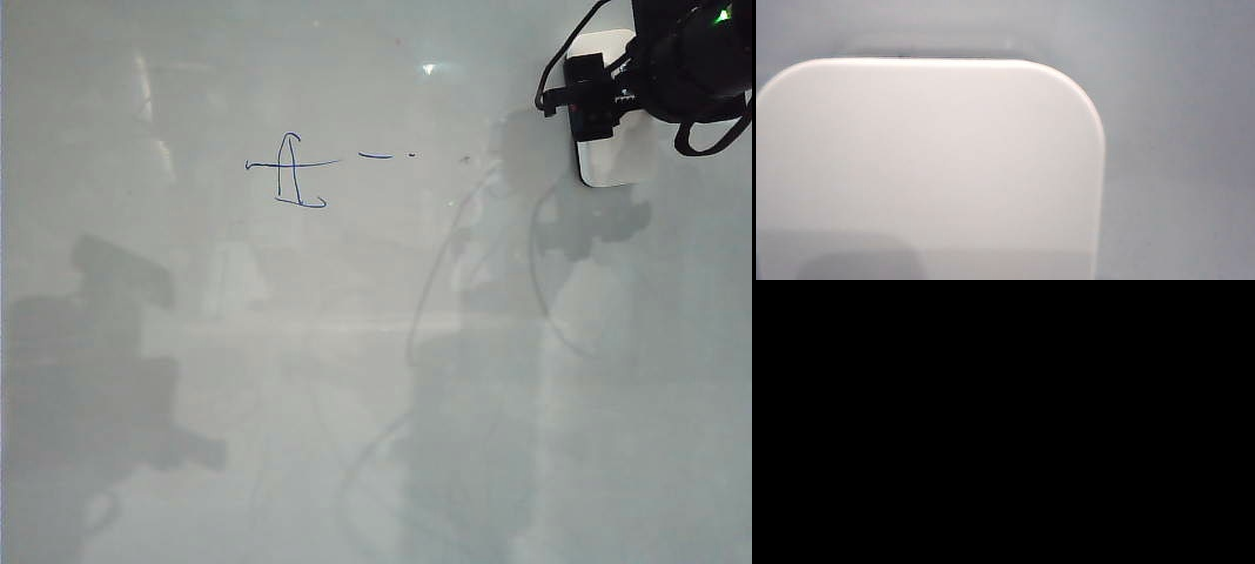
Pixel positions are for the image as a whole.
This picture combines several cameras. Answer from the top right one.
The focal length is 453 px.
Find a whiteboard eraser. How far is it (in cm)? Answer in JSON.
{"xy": [926, 242], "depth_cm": 8.3}
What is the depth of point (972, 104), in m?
0.077
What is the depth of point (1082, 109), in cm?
7.9
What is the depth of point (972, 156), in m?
0.079
